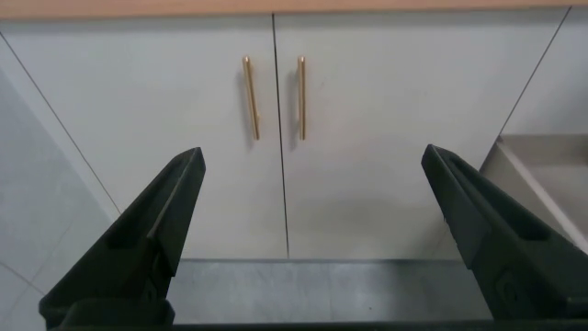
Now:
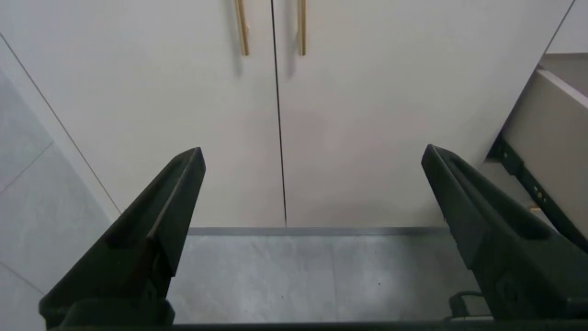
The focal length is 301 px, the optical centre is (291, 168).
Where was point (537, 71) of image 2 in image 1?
[498, 143]
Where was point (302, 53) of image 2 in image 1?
[303, 138]
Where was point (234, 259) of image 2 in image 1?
[242, 285]
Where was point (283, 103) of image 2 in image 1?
[287, 168]
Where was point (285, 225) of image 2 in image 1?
[287, 256]
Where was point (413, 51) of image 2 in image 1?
[395, 132]
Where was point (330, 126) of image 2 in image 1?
[326, 184]
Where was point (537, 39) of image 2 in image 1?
[497, 124]
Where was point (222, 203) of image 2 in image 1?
[233, 240]
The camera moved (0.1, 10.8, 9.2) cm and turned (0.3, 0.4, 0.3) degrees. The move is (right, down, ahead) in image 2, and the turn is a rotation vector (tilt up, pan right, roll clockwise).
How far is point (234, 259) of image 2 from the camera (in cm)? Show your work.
Same point in image 1: (242, 285)
Lens distortion: small
With the camera's turn undone = (242, 285) rotated by (-0.3, -0.4, -0.3) degrees = (240, 287)
Shift in y = 287 − 259 = 28 px
Pixels from centre = 287 − 168 = 119 px
Depth = (focal length × move down − pixels from centre × move ahead) ÷ shift = (301 × 10.8 − 119 × 9.2) ÷ 28 = (3250.8 − 1094.8) ÷ 28 = 2156 ÷ 28 = 77.0 cm
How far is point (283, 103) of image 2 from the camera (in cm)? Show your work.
Same point in image 1: (287, 168)
Lens distortion: small
With the camera's turn undone = (287, 168) rotated by (-0.3, -0.4, -0.3) degrees = (285, 170)
Shift in y = 170 − 103 = 67 px
Pixels from centre = 170 − 168 = 2 px
Depth = (focal length × move down − pixels from centre × move ahead) ÷ shift = (301 × 10.8 − 2 × 9.2) ÷ 67 = (3250.8 − 18.4) ÷ 67 = 3232.4 ÷ 67 = 48.2 cm
